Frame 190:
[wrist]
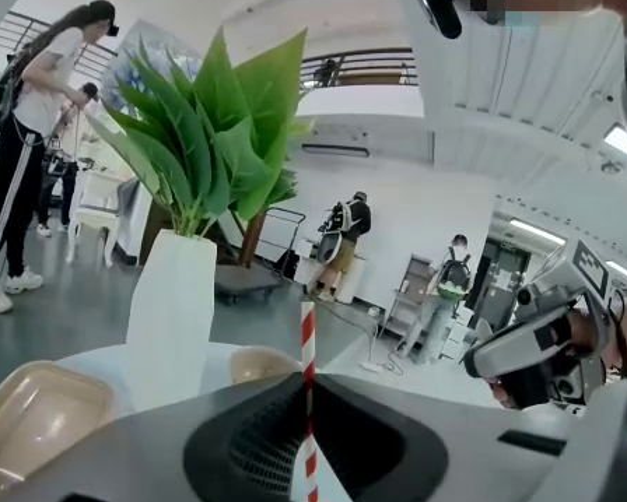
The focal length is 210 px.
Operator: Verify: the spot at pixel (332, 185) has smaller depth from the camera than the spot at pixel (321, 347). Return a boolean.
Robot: False
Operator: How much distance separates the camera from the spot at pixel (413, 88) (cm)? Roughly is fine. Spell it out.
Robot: One hundred ninety-seven centimetres.
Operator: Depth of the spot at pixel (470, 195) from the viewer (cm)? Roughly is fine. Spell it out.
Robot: Two hundred sixty-nine centimetres.
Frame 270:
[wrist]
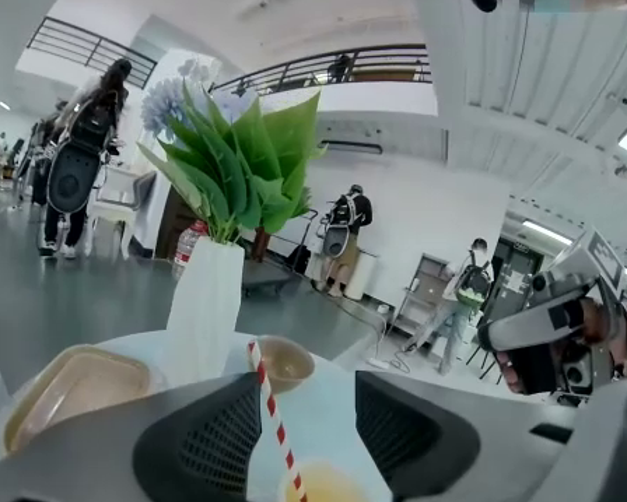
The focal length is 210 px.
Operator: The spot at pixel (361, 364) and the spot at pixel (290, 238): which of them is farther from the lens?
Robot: The spot at pixel (290, 238).
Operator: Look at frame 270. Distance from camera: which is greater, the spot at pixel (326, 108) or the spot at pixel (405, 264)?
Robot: The spot at pixel (405, 264).
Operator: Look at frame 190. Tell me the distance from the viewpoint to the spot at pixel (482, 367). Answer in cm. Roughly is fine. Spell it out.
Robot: Twelve centimetres.
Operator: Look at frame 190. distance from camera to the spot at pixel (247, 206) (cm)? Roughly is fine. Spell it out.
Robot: Thirteen centimetres.
